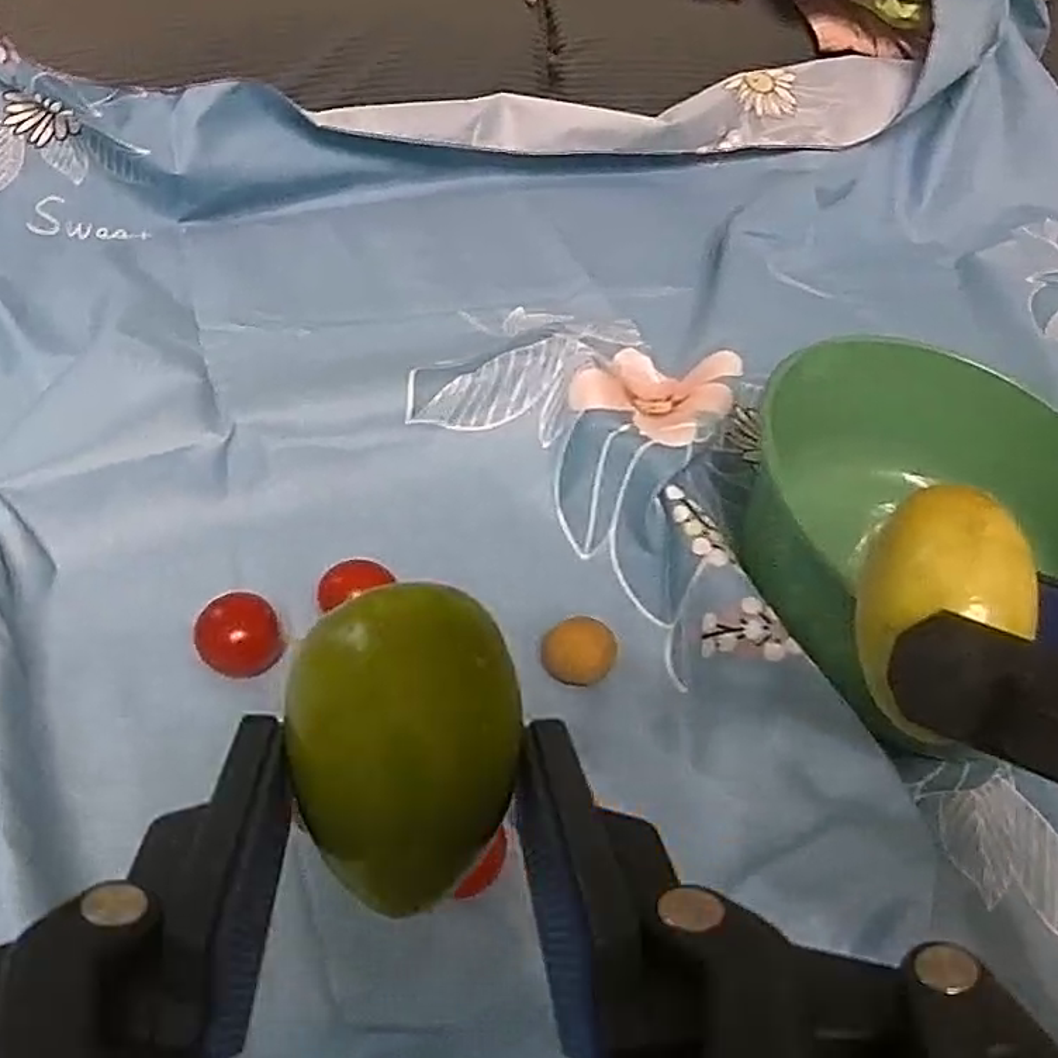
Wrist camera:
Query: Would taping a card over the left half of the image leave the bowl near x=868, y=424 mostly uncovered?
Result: yes
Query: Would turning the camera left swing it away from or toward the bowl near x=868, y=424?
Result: away from
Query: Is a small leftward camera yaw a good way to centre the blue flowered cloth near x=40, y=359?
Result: yes
